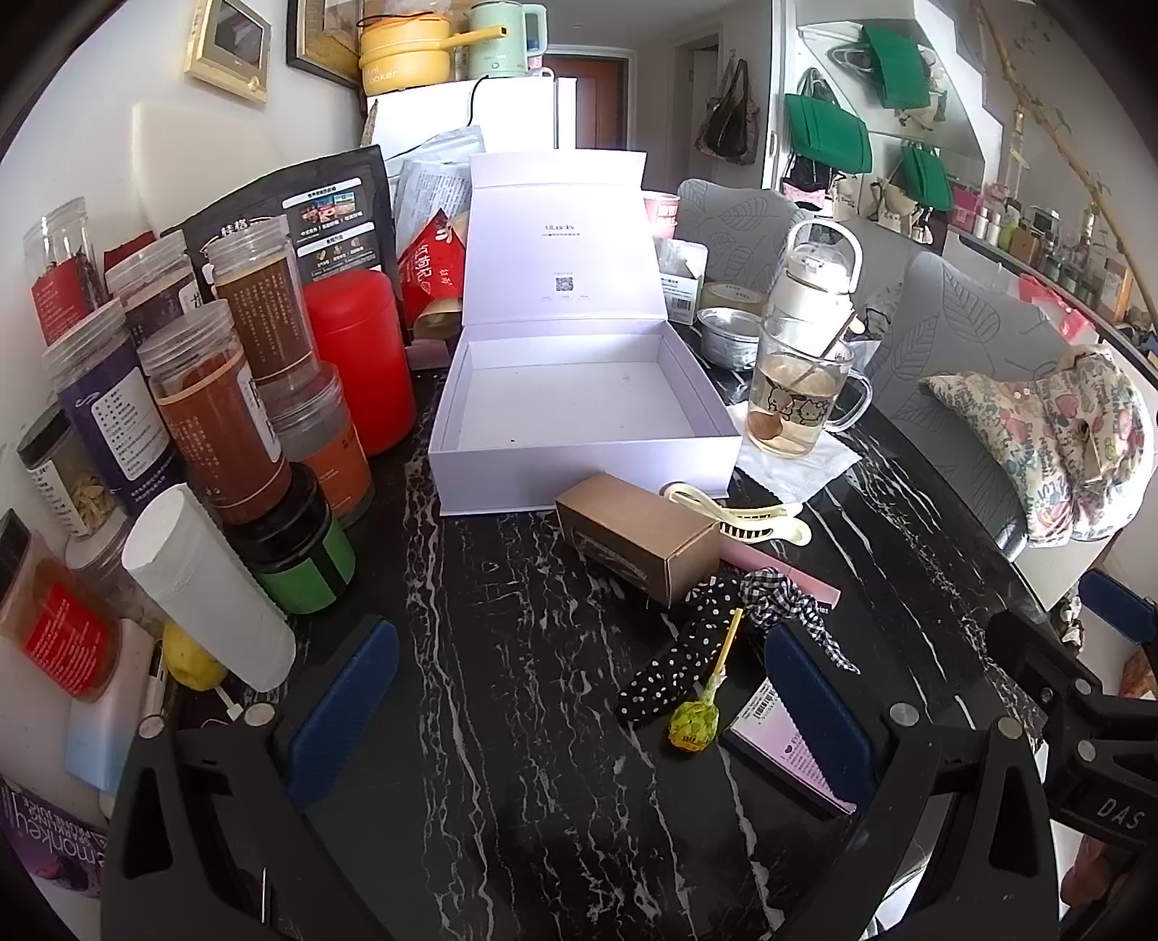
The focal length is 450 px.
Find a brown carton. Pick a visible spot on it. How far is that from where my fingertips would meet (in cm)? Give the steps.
Where the fingertips would meet: pixel (576, 605), depth ≈ 13.1 cm
Brown carton: pixel (661, 547), depth ≈ 22.6 cm
Forward = object depth - fingertip depth = 22.6 - 13.1 = 9.5 cm
Right of the fingertips ≈ 4.4 cm
Down from the fingertips ≈ -0.5 cm
Distance = √(forward² + right² + down²) = √(9.5² + 4.4² + (-0.5)²) = 10.5 cm
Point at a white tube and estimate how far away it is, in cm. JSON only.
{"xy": [199, 576], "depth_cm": 15.7}
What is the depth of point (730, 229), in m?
0.779
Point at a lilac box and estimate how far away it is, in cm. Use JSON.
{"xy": [572, 380], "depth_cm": 46.0}
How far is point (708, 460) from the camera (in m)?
0.313
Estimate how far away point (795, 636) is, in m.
0.093
